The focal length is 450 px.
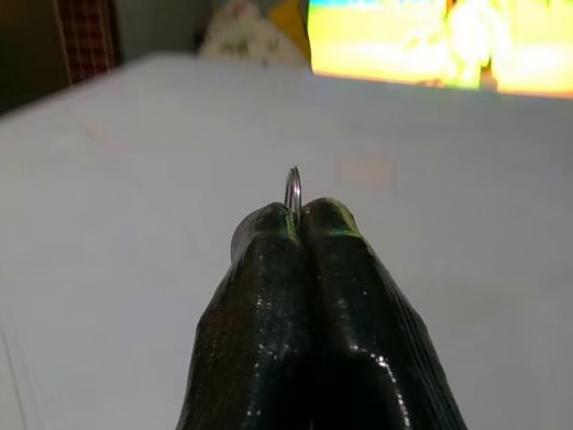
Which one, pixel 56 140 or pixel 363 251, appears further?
pixel 56 140

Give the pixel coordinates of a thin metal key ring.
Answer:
[293, 186]

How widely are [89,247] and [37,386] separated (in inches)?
4.17

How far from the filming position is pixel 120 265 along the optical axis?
256 mm

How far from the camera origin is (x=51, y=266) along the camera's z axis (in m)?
0.254

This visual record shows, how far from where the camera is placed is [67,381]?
18.4cm

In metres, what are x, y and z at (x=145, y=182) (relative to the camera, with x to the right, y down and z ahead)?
(-0.116, -0.027, 0.359)

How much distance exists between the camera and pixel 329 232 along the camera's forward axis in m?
0.079

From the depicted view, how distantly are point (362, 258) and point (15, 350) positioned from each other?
0.194 m

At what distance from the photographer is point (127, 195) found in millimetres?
338

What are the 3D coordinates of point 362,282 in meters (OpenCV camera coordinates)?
(0.011, 0.010, 0.066)

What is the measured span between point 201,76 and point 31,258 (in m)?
0.694

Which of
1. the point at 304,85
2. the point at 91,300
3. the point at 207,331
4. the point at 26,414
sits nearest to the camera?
the point at 207,331

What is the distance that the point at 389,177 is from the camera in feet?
1.234

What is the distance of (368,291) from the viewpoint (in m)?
0.065

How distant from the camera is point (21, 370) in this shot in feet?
0.618

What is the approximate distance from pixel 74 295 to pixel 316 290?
8.12 inches
